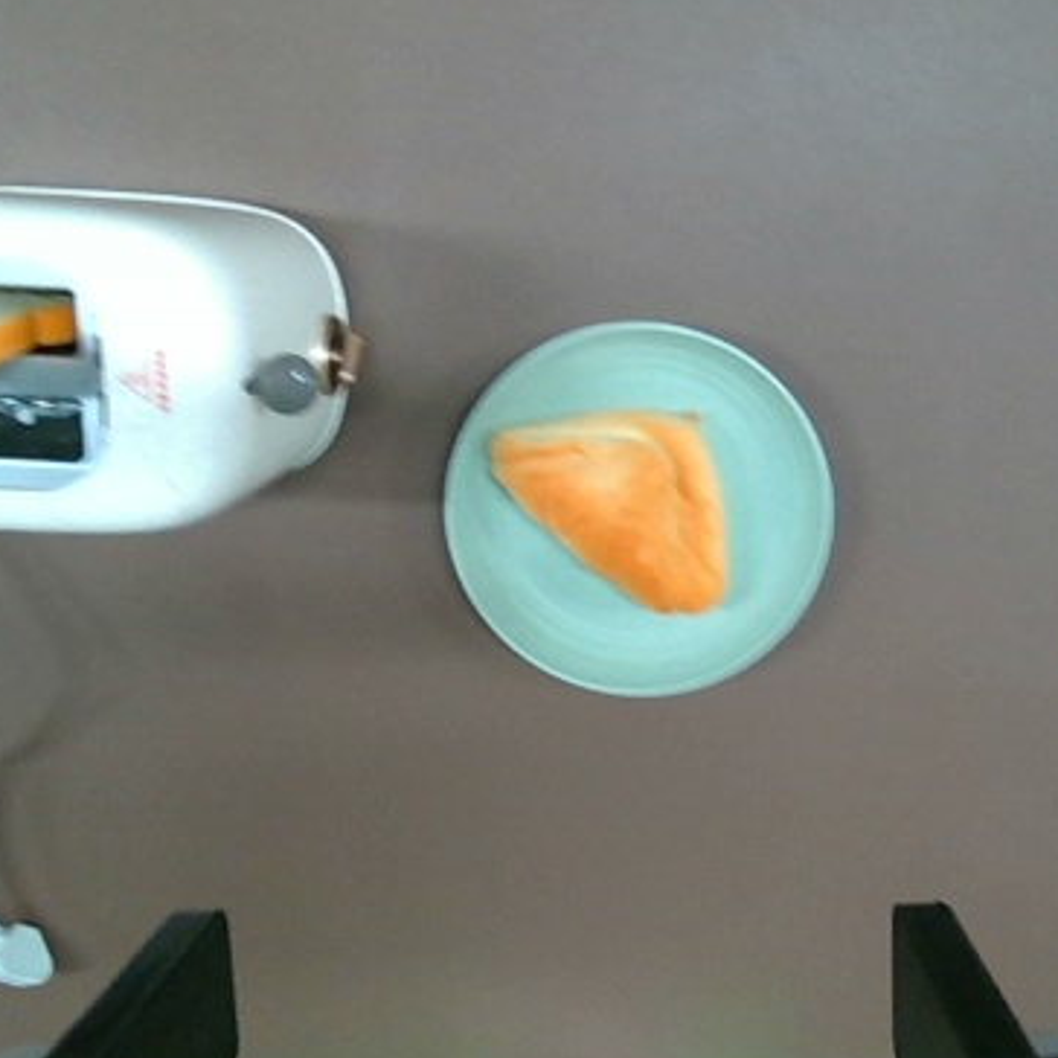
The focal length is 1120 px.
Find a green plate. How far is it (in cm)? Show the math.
Pixel: (542, 614)
Edges: (443, 510), (835, 510)
Size in the image = 835 - 443 = 392 px
Real size: about 20.4 cm
Depth = focal length * real size / size in the image = 1120 * 20.4 / 392 = 58.3 cm
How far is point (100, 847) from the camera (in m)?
0.662
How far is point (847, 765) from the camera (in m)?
0.642
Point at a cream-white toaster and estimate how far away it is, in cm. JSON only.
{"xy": [27, 370], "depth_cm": 43.2}
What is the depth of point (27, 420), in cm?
44.7
